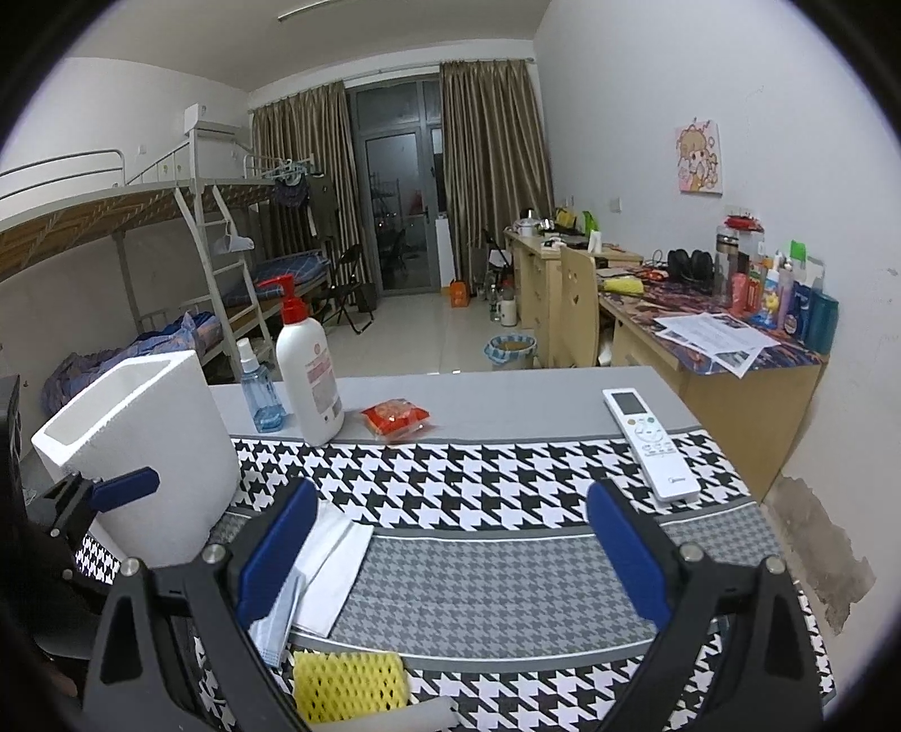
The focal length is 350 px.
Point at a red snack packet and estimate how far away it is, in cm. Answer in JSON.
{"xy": [395, 418], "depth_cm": 38.6}
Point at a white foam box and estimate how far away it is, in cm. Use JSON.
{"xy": [173, 407], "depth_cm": 23.1}
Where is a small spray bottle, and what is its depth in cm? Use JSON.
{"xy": [267, 413], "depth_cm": 41.6}
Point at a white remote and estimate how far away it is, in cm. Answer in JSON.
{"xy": [670, 478], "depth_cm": 26.6}
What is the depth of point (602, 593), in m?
0.201
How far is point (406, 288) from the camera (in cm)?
401.3
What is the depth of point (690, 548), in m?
0.066
